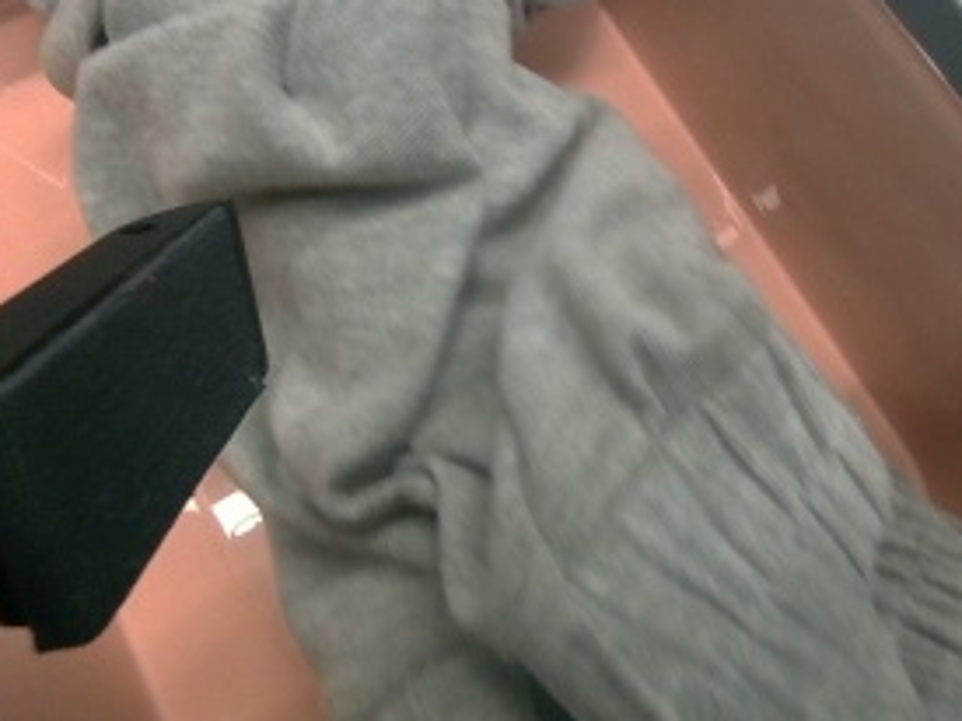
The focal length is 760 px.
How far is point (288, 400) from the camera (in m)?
0.128
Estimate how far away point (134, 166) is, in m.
0.148
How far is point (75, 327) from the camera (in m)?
0.061
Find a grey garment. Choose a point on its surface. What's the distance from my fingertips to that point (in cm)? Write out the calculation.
Where the fingertips would meet: pixel (614, 268), depth ≈ 10.8 cm
Grey garment: pixel (582, 498), depth ≈ 10.3 cm
Ahead = object depth - fingertip depth = 10.3 - 10.8 = -0.5 cm
Right of the fingertips ≈ -0.5 cm
Down from the fingertips ≈ 3.1 cm
Straight-line distance = √(ahead² + right² + down²) = √((-0.5)² + (-0.5)² + 3.1²) = 3.2 cm
